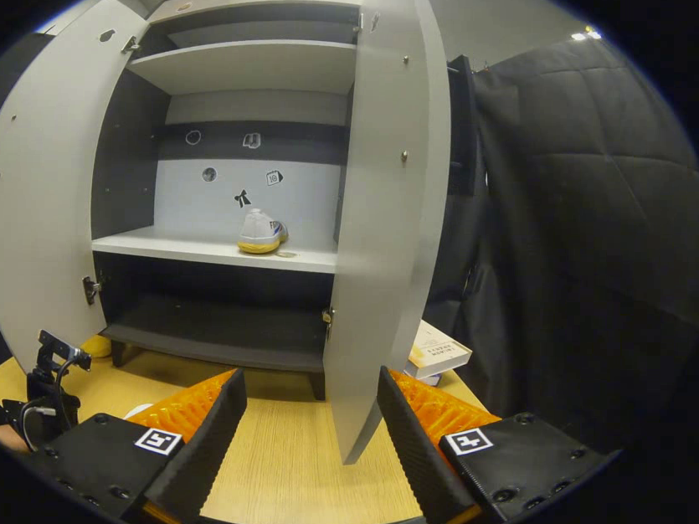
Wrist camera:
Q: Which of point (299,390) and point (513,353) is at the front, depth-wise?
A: Point (299,390)
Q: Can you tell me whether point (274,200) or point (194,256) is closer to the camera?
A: Point (194,256)
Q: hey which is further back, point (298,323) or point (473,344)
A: Point (473,344)
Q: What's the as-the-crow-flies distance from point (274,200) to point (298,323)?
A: About 34.9cm
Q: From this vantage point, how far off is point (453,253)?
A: About 103.5cm
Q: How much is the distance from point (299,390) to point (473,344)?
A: About 77.2cm
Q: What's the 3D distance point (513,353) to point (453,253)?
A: About 51.2cm
